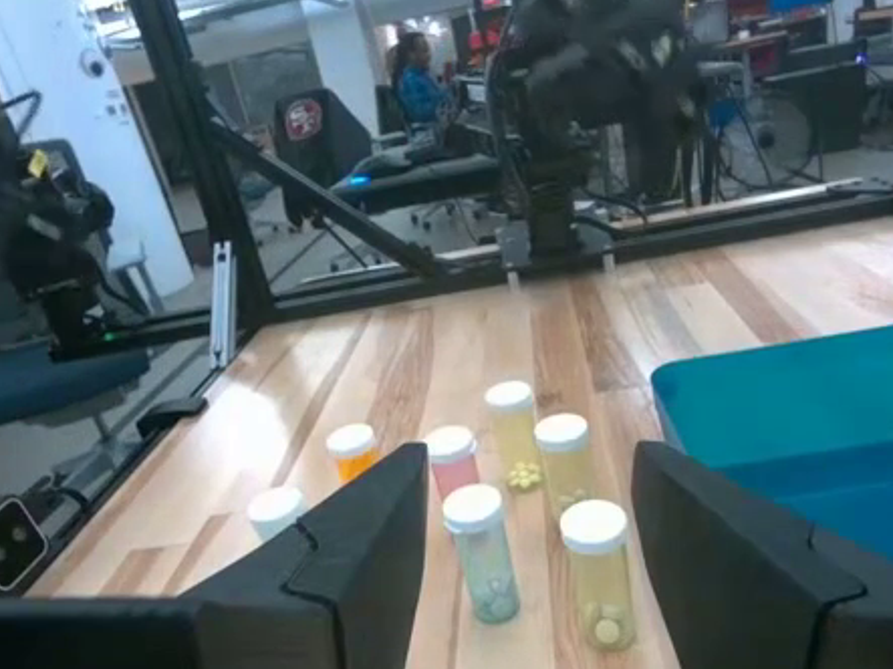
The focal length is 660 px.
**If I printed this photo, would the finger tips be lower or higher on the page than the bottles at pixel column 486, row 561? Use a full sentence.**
The finger tips are higher in the photo.

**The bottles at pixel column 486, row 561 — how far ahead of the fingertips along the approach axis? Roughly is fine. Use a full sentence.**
The forward distance from the fingertips along the gripper's axis to the bottles at pixel column 486, row 561 is 6 in.

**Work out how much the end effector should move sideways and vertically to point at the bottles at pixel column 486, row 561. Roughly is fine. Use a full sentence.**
Lining up the fingers on the bottles at pixel column 486, row 561 means moving them 0 in left and 5 in down.

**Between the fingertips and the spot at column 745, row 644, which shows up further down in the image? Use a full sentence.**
In the image, the spot at column 745, row 644 appears further down.

